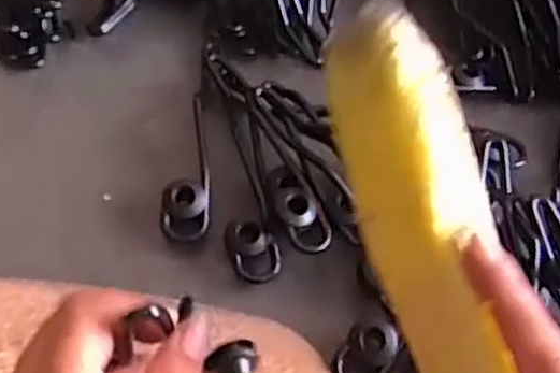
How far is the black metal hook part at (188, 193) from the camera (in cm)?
57.4
